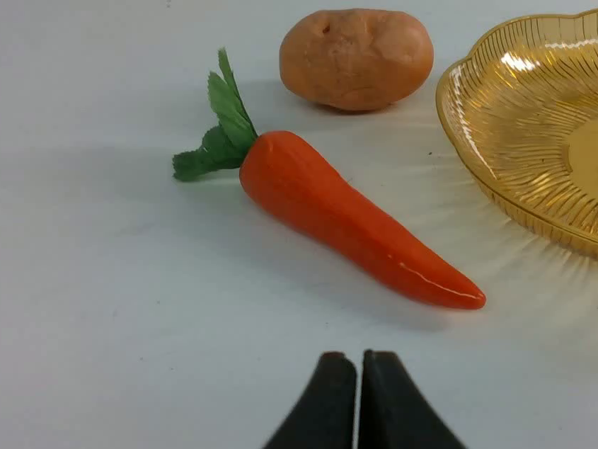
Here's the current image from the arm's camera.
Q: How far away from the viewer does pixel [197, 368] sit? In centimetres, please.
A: 26.5
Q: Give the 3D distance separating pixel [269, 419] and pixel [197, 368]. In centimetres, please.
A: 4.0
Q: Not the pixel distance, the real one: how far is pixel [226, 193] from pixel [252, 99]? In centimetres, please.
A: 10.0
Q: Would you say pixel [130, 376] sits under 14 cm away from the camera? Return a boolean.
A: false
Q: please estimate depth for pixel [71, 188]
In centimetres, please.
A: 36.1
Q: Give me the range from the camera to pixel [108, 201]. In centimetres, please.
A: 35.1
